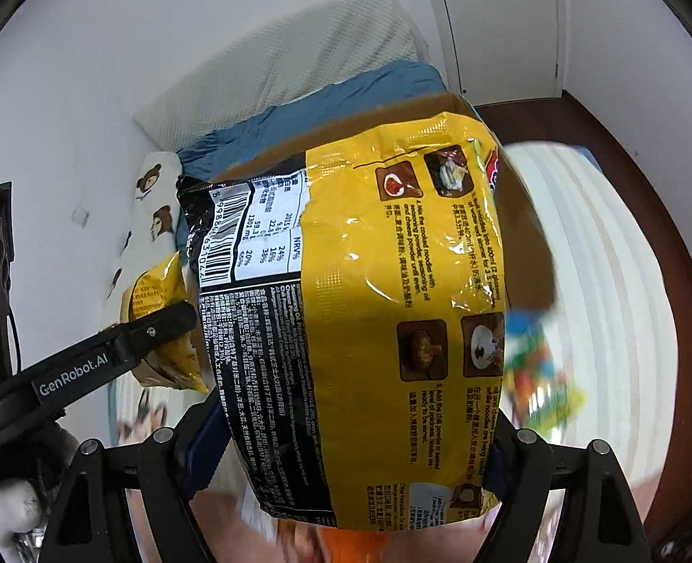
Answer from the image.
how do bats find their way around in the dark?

many bats use echolocation, making calls and listening for the echoes.

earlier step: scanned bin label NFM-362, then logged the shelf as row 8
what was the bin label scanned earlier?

NFM-362

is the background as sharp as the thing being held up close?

no, it's blurrier

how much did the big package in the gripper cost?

i can't tell what it cost from the photo.

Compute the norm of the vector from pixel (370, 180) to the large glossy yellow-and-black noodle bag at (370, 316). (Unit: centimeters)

4.1 cm

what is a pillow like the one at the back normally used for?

it's used to support your head while you sleep or rest.

